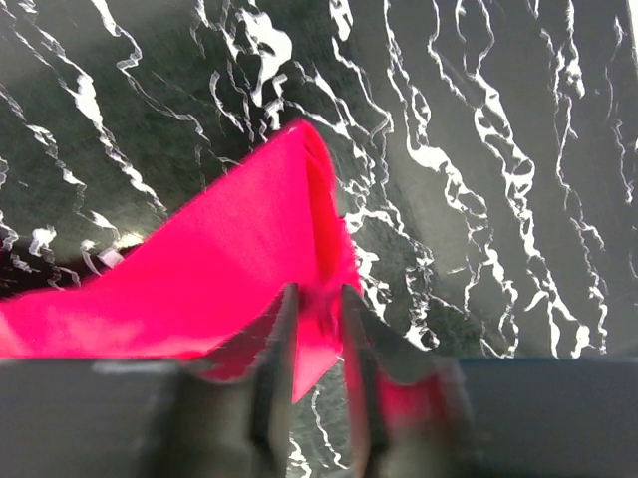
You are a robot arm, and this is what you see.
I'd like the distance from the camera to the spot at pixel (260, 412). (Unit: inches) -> Around 2.9 inches.
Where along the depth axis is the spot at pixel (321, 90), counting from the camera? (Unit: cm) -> Around 27.2 centimetres.
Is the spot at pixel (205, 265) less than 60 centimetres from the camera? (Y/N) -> Y.
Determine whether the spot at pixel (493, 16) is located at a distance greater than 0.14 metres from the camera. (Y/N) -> Y.
